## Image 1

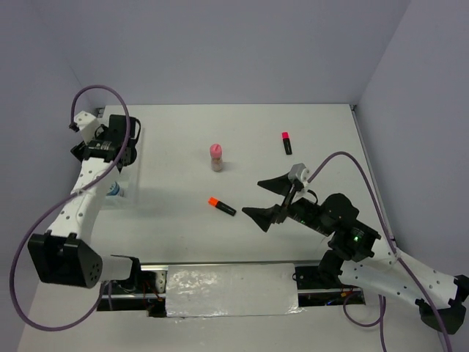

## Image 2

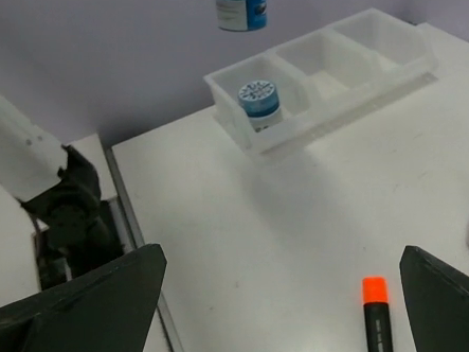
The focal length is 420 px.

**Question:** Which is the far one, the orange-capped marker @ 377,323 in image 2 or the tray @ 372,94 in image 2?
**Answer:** the tray

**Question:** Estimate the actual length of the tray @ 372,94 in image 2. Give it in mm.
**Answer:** 388 mm

